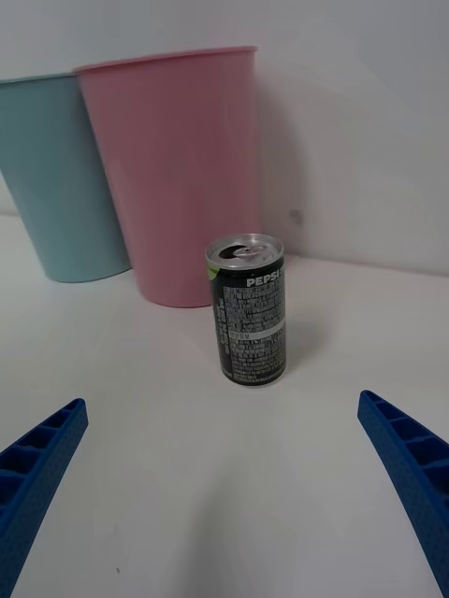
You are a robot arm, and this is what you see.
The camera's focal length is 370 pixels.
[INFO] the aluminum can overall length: 4.4in
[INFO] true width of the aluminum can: 2.0in
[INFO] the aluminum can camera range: 9.5in
